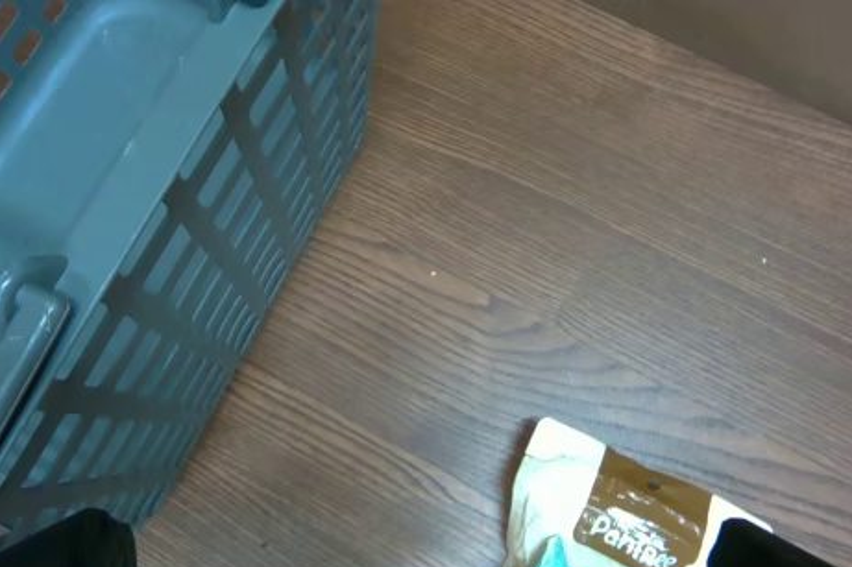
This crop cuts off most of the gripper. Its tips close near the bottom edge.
The separation between the fingertips and the blue-grey slatted basket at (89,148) measures 43 cm.
